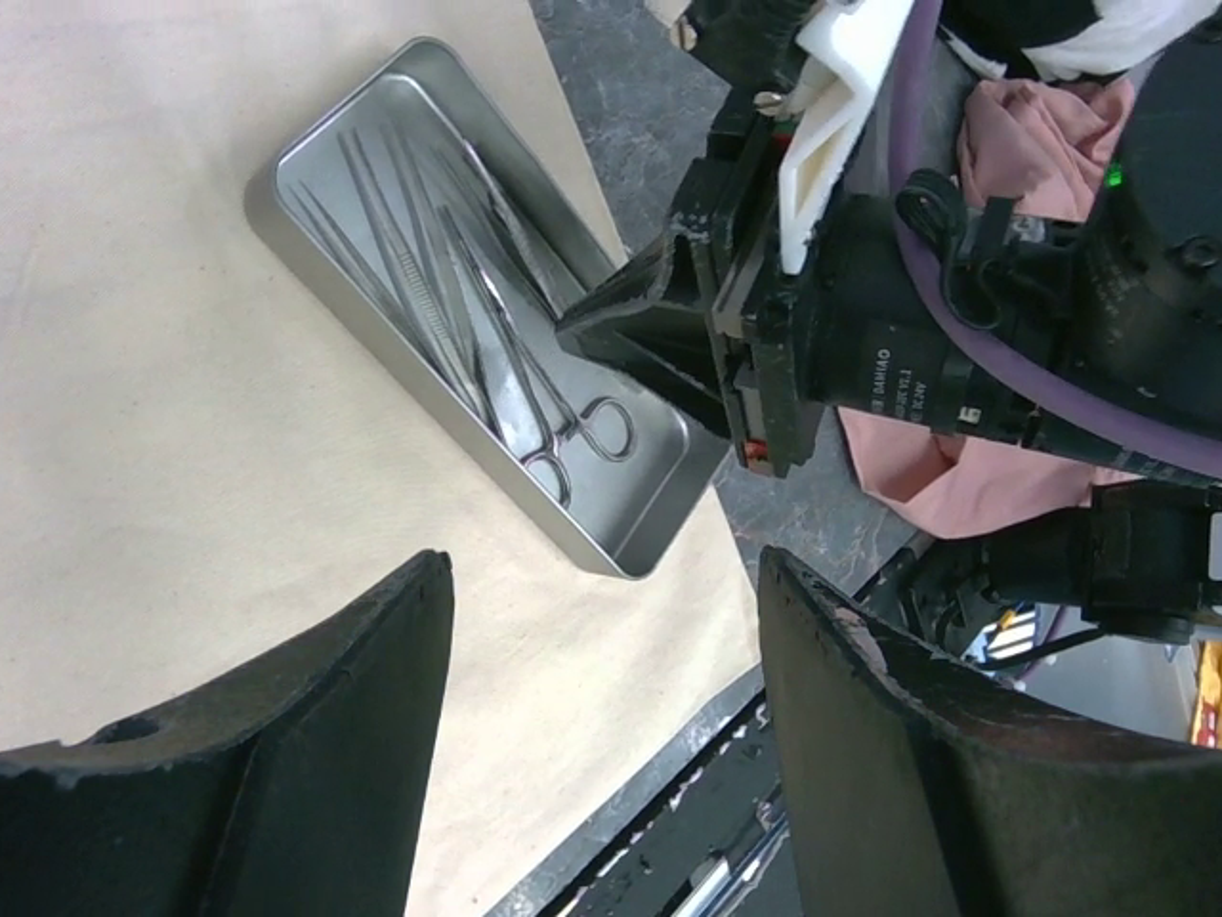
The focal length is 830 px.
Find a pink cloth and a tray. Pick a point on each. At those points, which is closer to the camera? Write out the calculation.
Pink cloth: pixel (961, 486), depth ~ 47.6 cm
Tray: pixel (422, 109), depth ~ 30.3 cm
Compare the depths: 30.3 < 47.6
Answer: tray
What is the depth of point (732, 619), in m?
0.395
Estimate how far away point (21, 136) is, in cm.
22.6
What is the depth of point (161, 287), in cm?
24.7
